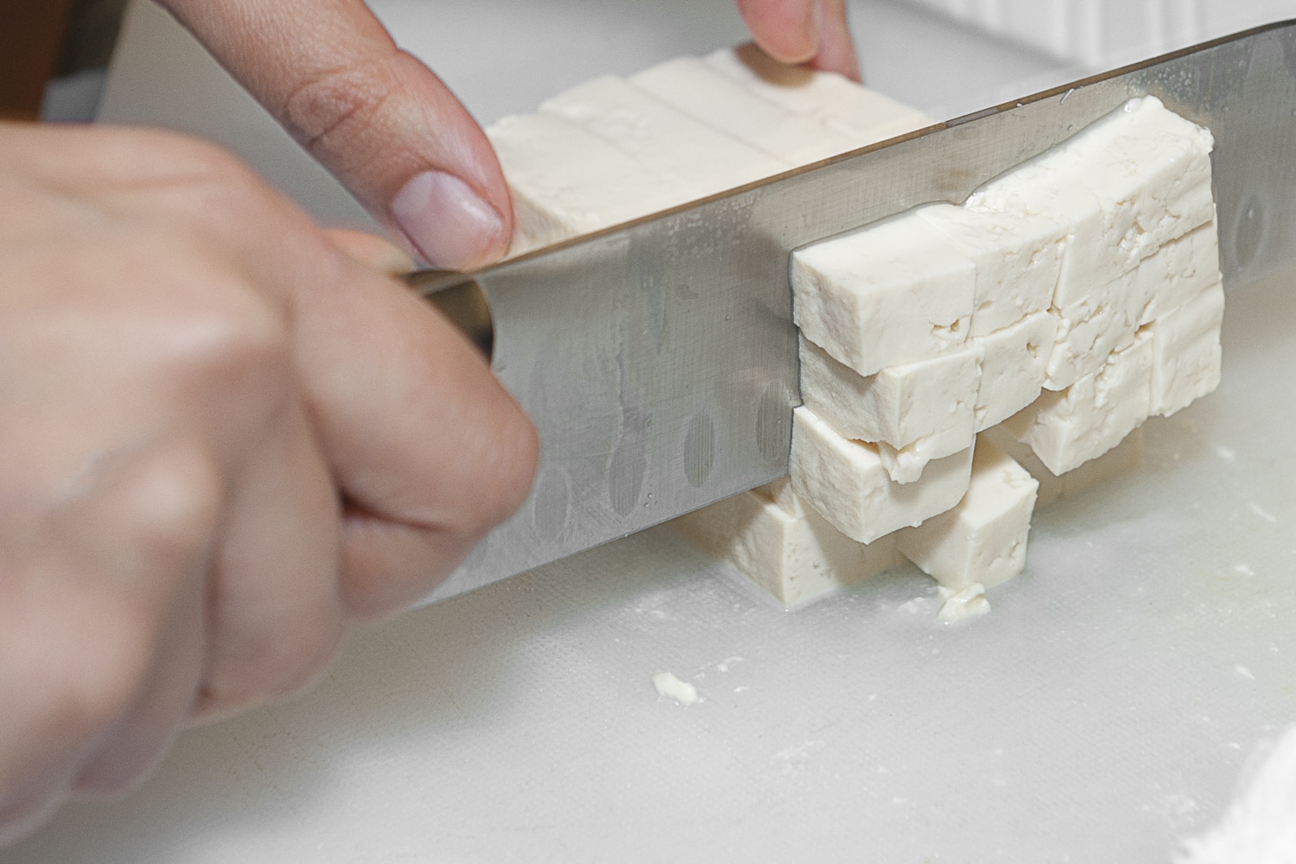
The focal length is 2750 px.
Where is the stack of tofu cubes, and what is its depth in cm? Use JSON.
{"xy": [913, 309], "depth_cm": 39.9}
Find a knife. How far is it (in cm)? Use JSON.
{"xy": [716, 292], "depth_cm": 40.7}
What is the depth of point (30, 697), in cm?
31.1
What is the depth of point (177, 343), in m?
0.314
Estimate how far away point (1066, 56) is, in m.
0.545
